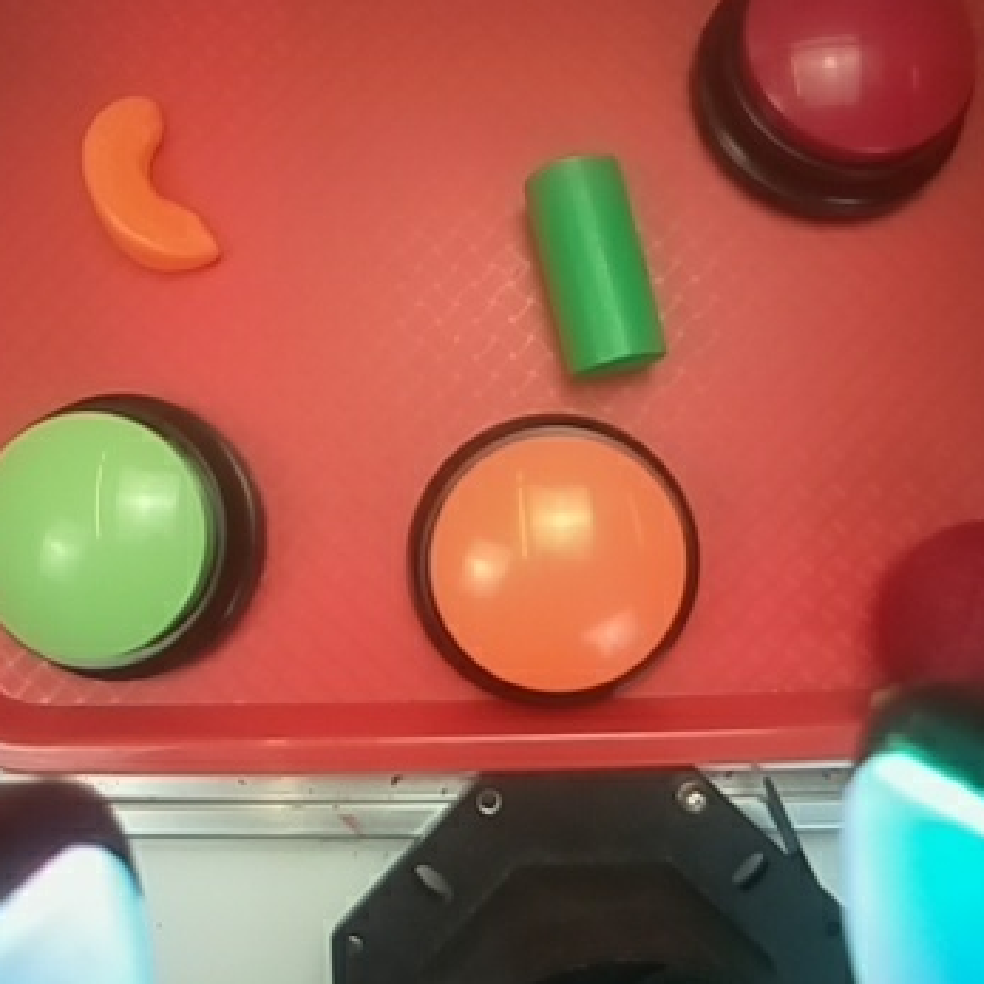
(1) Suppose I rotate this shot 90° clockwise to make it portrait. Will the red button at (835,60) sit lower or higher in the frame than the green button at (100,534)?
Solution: Lower
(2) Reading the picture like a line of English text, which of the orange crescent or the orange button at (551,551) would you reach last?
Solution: The orange button
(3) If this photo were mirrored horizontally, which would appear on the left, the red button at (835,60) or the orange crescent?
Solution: The red button
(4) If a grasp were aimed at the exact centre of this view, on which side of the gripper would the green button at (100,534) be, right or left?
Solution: Left
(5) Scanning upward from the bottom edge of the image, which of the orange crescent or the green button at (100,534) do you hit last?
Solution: The orange crescent
